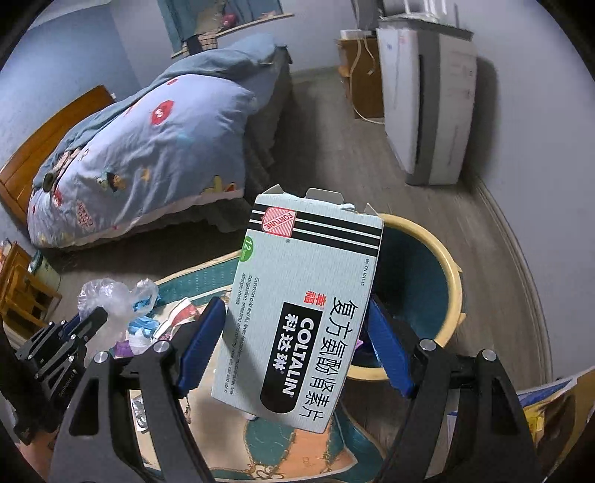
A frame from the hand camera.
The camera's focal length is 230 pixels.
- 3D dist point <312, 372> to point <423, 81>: 0.726 m.
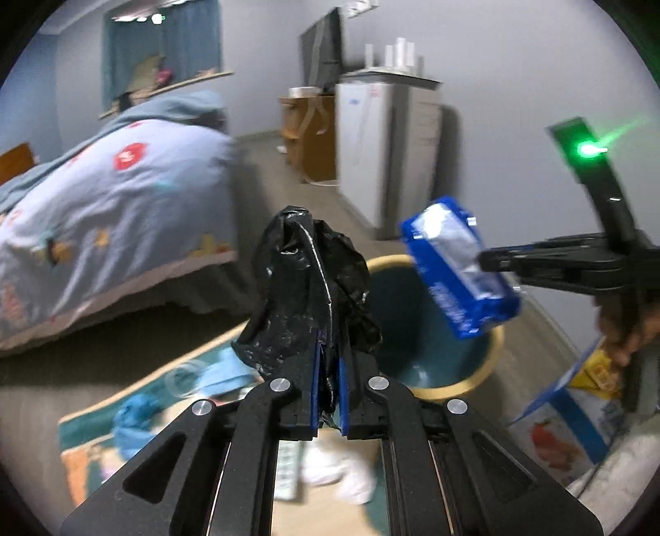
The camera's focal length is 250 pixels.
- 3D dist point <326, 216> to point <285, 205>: 0.239 m.
